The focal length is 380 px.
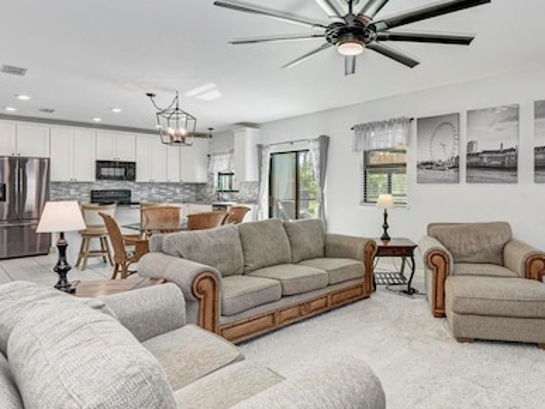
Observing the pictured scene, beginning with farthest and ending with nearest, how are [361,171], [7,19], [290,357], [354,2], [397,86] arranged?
[361,171] → [397,86] → [7,19] → [290,357] → [354,2]

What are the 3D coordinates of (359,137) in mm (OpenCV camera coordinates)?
(1401, -1060, 5752)

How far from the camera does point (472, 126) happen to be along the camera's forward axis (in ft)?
14.1

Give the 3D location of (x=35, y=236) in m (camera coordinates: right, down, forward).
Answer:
(-4.00, 0.51, 7.49)

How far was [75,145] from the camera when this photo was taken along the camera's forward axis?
805cm

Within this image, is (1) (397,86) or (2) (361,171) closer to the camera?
(1) (397,86)

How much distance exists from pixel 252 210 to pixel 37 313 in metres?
6.84

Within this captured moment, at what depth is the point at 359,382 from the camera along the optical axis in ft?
3.86

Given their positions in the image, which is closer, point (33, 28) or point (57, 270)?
point (57, 270)

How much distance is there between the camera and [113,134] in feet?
27.7

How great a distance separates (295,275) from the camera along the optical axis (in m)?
3.39

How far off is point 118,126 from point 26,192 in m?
2.07

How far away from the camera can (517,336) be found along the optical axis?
264cm

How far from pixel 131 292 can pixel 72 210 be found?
3.41 ft

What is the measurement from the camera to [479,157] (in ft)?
13.9

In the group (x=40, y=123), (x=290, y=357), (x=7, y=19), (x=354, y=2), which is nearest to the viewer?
(x=354, y=2)

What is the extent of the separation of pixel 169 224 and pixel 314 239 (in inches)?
77.4

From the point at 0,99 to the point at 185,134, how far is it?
117 inches

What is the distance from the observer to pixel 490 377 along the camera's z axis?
2314 mm

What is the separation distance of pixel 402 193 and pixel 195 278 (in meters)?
3.56

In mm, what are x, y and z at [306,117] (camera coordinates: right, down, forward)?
(670, -1615, 6918)

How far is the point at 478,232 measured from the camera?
3666 mm

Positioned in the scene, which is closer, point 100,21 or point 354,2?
point 354,2
